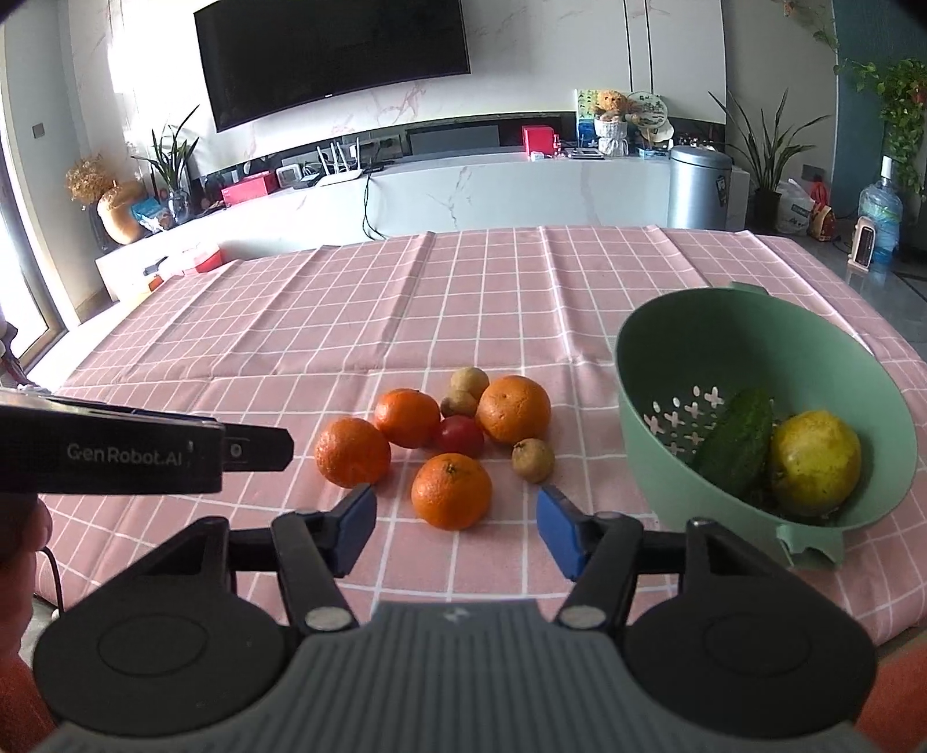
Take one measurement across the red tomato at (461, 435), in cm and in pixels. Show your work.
Real span ≈ 3.1 cm
Endpoints: (436, 431), (484, 439)
Span in the image = √((484 - 436)² + (439 - 431)²) = 49 px
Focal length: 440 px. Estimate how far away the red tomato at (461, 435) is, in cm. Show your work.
Depth = focal length × real span / span in the image = 440 × 3.1 / 49 = 27.8 cm
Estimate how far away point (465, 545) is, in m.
0.23
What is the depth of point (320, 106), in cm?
161.5
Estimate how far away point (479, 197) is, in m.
1.65
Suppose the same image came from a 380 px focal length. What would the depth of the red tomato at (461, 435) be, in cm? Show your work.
Depth = focal length × real span / span in the image = 380 × 3.1 / 49 = 24.0 cm
